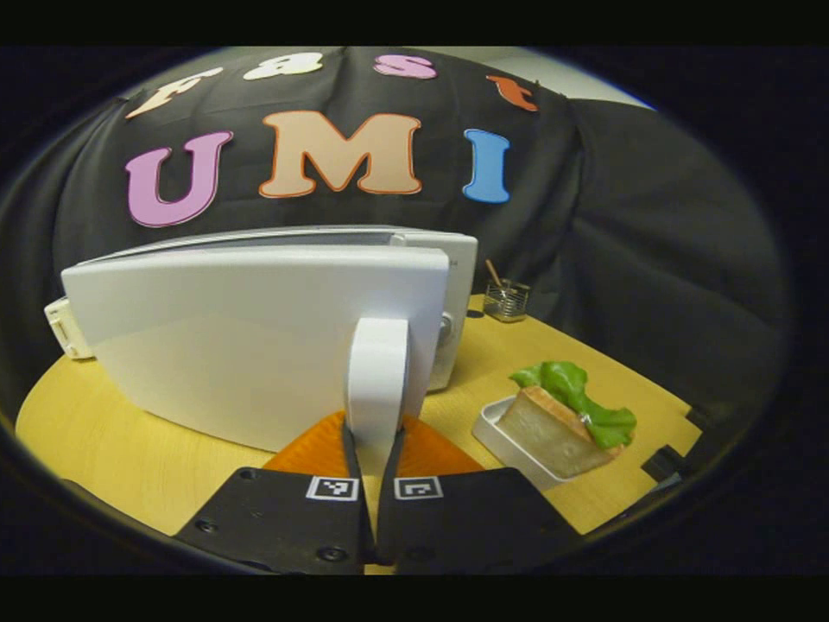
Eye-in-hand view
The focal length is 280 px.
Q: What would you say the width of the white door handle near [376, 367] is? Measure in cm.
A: 2.3 centimetres
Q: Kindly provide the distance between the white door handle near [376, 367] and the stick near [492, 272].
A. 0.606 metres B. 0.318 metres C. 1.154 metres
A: A. 0.606 metres
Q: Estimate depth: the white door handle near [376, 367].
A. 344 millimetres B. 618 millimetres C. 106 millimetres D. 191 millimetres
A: C. 106 millimetres
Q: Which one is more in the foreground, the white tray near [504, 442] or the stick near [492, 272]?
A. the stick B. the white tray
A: B. the white tray
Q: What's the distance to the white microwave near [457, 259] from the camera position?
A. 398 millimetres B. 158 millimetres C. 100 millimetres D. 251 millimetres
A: D. 251 millimetres
